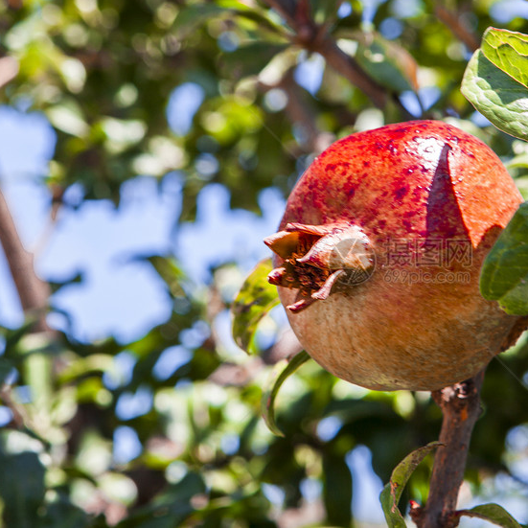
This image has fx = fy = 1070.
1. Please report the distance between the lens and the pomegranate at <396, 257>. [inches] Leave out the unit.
12.7
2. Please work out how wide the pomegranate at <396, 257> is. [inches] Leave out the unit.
3.2
